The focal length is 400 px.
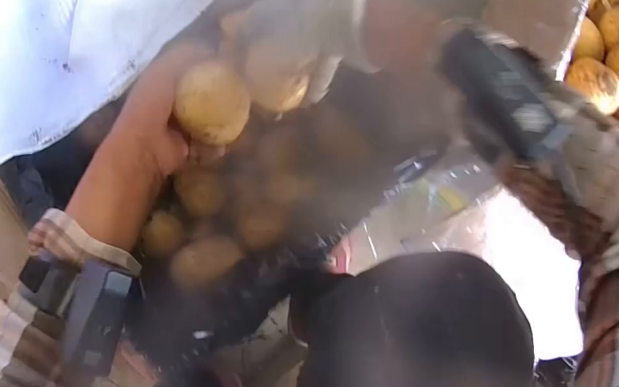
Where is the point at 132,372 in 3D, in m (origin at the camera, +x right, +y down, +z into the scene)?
(-0.304, 0.315, 0.593)

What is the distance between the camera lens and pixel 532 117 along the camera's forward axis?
0.16m

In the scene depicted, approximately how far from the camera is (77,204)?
23.9 cm

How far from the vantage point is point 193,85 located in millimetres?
281

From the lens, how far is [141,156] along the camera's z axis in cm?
26.6

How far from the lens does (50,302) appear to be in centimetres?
20.3

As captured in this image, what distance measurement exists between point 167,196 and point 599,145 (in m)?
0.45

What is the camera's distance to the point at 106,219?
0.24m

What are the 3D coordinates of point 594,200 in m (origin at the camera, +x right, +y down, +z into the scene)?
(0.153, 0.004, 0.172)

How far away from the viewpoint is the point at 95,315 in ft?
0.62

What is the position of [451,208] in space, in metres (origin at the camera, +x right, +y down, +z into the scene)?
(0.119, 0.013, 0.317)

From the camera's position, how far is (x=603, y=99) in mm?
325

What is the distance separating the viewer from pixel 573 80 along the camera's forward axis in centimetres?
34.6
